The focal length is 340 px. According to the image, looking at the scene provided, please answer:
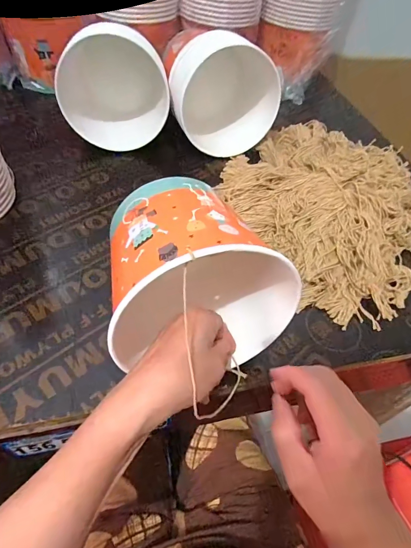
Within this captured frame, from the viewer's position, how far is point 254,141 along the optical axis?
1.889 ft

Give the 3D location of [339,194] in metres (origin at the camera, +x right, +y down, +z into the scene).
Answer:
(0.183, -0.109, 0.466)

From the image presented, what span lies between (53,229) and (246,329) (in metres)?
0.290

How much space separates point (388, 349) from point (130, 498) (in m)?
0.380

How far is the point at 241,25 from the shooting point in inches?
26.29

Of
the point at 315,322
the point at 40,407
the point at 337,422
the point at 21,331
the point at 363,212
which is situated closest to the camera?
the point at 337,422

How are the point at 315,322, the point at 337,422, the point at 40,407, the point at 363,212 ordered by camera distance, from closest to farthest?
the point at 337,422
the point at 40,407
the point at 315,322
the point at 363,212

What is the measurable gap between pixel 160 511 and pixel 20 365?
1.003 ft

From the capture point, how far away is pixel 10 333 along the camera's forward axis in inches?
13.93

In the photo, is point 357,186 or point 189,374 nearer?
point 189,374

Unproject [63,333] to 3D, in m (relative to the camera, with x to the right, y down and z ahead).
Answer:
(-0.149, 0.062, 0.358)

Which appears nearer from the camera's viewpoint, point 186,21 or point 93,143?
point 93,143

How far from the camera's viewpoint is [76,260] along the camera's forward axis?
1.391ft

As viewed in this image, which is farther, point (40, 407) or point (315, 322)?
point (315, 322)

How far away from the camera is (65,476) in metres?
0.228

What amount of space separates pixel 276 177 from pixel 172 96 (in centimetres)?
20.7

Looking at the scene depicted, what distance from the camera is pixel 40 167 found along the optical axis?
52.7cm

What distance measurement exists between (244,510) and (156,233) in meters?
0.399

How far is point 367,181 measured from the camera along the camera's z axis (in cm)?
46.7

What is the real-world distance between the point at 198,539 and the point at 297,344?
272 mm

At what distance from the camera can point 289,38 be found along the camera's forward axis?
0.676 m

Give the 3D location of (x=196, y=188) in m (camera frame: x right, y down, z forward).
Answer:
(-0.009, -0.080, 0.319)

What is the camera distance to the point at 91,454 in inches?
8.99
